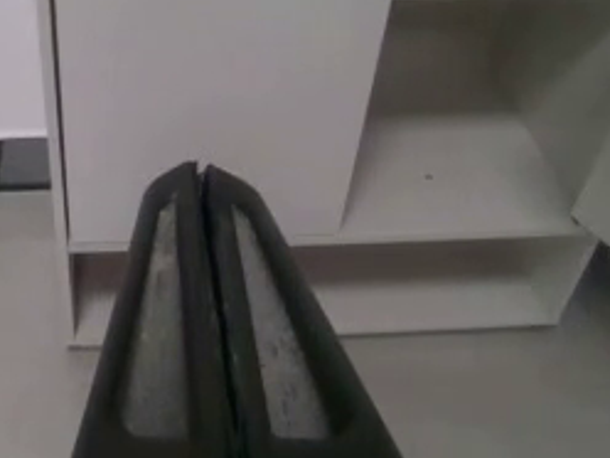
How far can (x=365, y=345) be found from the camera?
0.846 metres

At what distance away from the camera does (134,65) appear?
22.82 inches

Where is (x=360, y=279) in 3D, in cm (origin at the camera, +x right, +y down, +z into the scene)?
(5.1, 5.4, 88.3)

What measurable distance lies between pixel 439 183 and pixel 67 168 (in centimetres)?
36.2

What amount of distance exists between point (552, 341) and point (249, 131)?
1.427 ft

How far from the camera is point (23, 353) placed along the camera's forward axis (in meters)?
0.750

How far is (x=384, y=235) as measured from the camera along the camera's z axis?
75.1 cm

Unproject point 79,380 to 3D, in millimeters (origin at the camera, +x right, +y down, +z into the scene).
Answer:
(-216, 145, 739)

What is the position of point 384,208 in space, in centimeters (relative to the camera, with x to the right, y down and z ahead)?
(6.7, -1.9, 77.4)

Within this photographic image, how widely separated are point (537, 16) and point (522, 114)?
3.86 inches

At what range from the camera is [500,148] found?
854 millimetres

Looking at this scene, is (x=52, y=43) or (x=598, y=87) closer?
(x=52, y=43)

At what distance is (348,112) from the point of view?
65.2 cm

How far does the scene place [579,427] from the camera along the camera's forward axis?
0.825 m

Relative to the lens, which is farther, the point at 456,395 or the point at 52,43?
the point at 456,395

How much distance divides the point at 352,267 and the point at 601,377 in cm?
26.4

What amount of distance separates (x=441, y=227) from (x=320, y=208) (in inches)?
4.71

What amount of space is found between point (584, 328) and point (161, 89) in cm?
55.1

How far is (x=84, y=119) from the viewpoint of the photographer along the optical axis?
597mm

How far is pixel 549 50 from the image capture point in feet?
2.718
